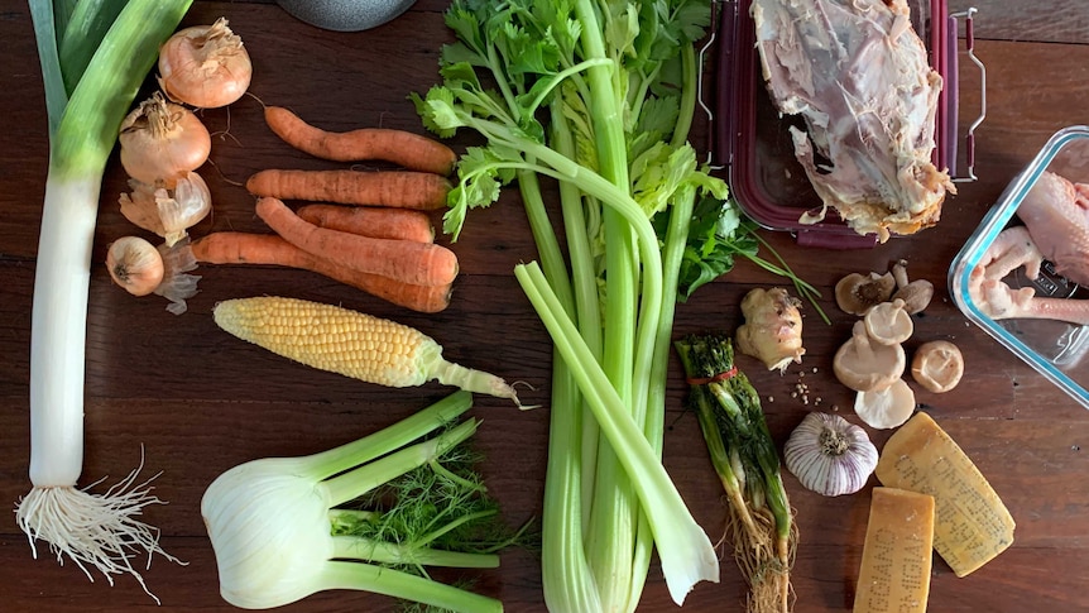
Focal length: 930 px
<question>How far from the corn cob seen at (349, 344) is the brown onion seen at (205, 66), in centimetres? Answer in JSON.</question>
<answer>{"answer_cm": 20.9}</answer>
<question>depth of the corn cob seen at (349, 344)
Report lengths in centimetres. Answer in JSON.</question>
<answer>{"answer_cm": 62.1}</answer>
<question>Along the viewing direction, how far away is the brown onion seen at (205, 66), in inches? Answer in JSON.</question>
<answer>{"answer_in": 24.5}</answer>
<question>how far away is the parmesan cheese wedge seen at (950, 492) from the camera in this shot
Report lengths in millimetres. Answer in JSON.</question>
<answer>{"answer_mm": 674}</answer>
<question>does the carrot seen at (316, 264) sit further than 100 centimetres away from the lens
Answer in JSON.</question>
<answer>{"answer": false}</answer>
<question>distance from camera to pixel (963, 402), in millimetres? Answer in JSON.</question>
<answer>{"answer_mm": 686}</answer>
